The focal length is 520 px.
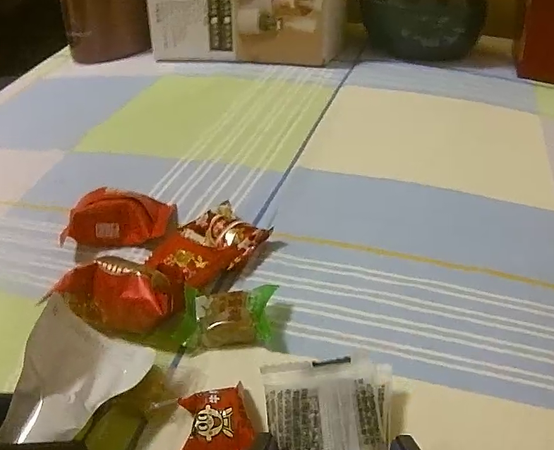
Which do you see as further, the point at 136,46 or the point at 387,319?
the point at 136,46

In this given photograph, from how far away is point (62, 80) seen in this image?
542 millimetres

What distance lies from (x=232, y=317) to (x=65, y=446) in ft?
0.297

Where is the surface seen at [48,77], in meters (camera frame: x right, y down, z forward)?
(-0.263, -0.178, 0.557)

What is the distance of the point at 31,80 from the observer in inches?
22.20

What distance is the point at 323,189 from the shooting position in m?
0.324

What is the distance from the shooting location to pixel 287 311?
242mm

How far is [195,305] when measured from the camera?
0.754ft

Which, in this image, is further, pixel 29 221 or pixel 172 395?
pixel 29 221

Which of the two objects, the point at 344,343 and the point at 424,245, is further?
the point at 424,245

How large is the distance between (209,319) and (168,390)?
3.5cm

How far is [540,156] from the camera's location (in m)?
0.343

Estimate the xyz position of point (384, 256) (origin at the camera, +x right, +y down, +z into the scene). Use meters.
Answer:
(0.055, 0.016, 0.268)

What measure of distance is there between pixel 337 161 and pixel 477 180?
9.2 cm

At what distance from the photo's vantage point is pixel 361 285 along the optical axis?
0.252 meters

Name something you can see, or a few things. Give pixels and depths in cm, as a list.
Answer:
- checked cloth (426, 143): 36.3 cm

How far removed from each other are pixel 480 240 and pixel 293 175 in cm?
12.7

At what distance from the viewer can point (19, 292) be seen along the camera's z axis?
271mm
